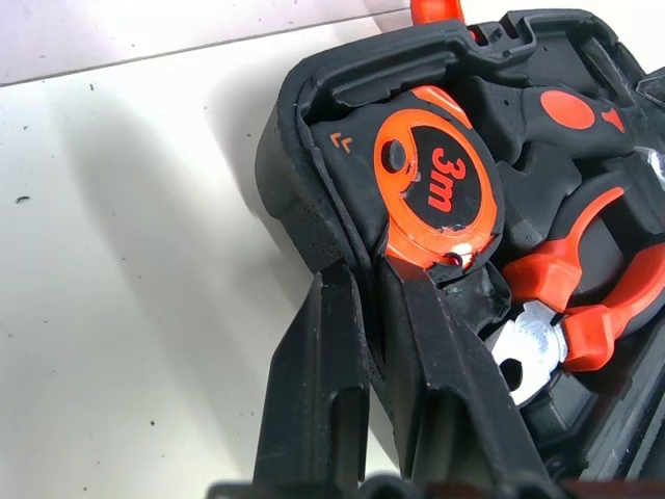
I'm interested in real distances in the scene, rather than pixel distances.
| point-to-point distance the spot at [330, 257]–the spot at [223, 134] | 55mm. |
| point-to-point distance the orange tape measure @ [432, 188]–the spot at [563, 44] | 131mm. |
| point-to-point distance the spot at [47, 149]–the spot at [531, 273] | 140mm. |
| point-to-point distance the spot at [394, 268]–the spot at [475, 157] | 52mm. |
